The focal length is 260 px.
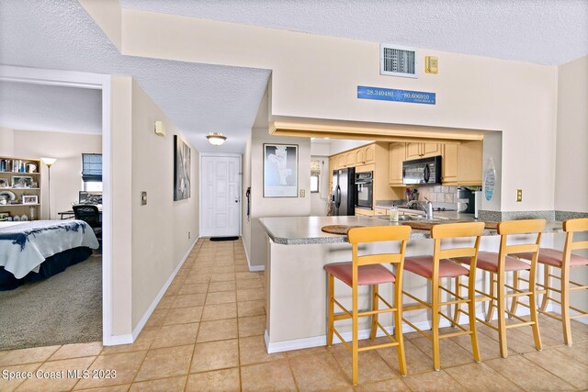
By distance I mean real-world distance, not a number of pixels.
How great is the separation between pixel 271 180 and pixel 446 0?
2687 millimetres

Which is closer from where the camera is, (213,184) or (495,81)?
(495,81)

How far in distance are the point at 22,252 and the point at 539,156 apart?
5770 mm

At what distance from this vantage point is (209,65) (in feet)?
6.23

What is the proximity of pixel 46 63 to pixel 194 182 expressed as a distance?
357 centimetres

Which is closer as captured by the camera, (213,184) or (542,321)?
(542,321)

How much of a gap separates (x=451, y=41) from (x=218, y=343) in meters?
3.09

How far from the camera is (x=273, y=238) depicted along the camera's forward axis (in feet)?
5.82

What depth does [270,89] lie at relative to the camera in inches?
81.2

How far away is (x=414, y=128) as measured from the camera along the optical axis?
248cm

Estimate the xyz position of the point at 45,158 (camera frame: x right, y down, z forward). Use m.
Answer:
(-4.77, -0.72, 5.07)

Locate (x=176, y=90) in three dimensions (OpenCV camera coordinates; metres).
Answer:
(-1.05, -0.95, 2.37)

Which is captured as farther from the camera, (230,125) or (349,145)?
(349,145)

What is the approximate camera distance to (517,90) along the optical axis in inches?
101

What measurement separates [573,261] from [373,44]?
237cm

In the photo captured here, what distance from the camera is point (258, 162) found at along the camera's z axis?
3746 mm

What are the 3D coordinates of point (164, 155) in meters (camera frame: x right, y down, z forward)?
(-1.51, -0.47, 3.08)

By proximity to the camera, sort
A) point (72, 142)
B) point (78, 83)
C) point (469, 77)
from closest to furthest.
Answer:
point (78, 83) < point (469, 77) < point (72, 142)

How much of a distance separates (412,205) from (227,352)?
351 cm

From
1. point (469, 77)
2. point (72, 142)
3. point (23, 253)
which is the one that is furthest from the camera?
point (72, 142)

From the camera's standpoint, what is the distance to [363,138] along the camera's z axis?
2.67 metres

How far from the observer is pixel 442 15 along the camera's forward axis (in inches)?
71.6

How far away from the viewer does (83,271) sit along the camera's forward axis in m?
3.84
